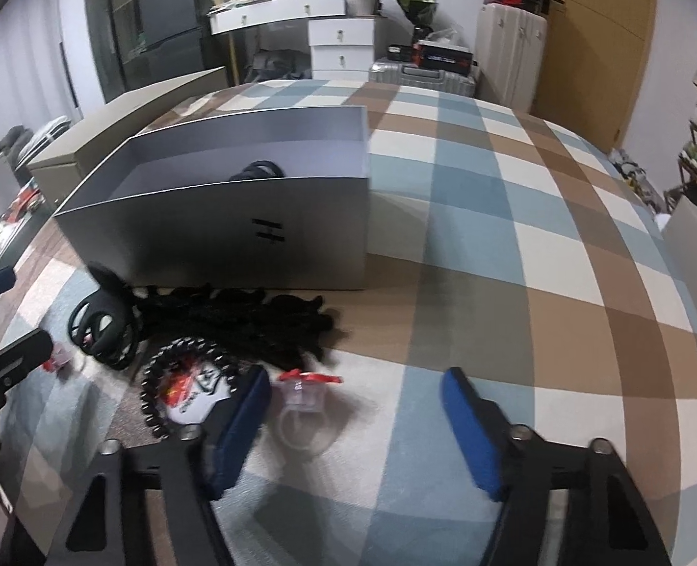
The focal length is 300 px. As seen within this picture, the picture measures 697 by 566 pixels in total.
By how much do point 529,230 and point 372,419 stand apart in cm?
16.9

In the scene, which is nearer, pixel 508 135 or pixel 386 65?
pixel 508 135

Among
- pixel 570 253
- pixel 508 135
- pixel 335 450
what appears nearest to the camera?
pixel 335 450

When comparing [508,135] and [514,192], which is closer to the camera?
[514,192]

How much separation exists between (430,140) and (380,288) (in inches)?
8.04

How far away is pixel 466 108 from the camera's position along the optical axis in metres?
0.368

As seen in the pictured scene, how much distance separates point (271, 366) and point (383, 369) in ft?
0.160

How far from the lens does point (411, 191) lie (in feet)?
0.696

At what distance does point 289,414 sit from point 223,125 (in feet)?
0.598

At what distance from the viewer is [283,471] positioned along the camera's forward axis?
98 millimetres

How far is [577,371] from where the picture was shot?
0.388ft

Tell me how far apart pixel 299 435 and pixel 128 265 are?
0.443ft

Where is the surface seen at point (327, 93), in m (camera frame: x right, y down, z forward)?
(-0.034, -0.288, 0.394)

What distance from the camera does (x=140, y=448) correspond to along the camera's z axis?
0.062 meters

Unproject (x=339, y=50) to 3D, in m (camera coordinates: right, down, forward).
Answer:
(-0.058, -1.191, 1.208)

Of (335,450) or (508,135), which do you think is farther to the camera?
(508,135)

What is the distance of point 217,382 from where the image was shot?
115 millimetres

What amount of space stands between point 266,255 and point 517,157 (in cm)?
28.2

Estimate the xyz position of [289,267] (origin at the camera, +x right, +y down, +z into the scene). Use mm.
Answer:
(-28, -7, 139)

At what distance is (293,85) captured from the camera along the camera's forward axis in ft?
1.449

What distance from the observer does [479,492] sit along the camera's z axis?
0.089 metres

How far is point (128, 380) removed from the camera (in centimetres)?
11.8

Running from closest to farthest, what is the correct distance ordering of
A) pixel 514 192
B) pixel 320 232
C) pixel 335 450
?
pixel 335 450 → pixel 320 232 → pixel 514 192
